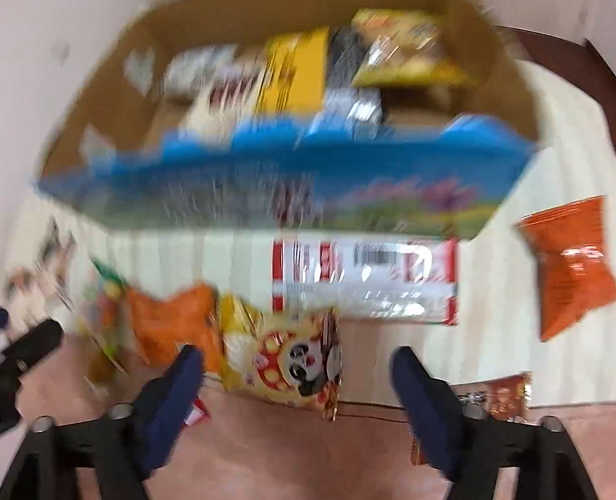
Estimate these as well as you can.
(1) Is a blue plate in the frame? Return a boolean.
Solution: false
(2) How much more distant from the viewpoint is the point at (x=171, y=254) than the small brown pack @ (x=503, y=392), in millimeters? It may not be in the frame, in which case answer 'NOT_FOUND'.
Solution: The point at (x=171, y=254) is 92 millimeters farther back.
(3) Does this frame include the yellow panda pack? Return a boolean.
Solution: true
